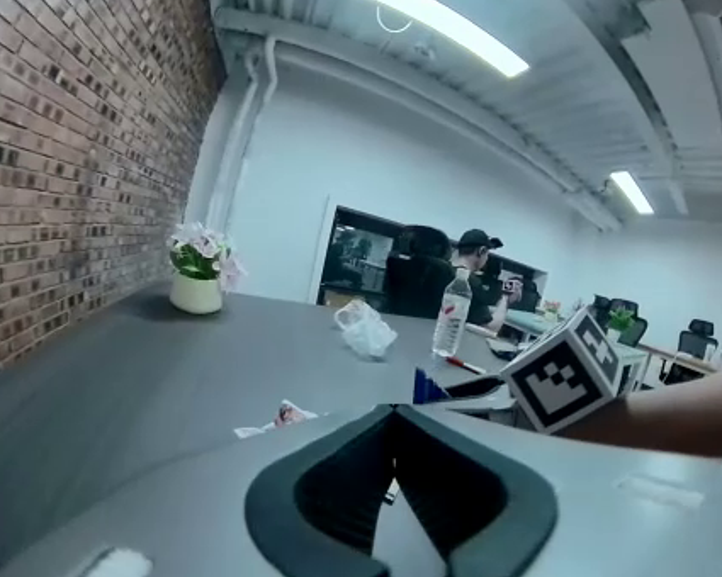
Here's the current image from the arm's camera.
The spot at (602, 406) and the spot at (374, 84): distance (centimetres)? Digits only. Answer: 252.0
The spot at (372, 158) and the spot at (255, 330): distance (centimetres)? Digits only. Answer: 238.7
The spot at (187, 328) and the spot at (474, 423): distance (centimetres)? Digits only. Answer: 54.4
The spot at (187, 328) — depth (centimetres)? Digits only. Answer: 46.6
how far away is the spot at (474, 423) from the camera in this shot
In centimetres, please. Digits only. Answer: 8.0
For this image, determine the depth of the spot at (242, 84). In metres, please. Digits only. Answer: 2.002
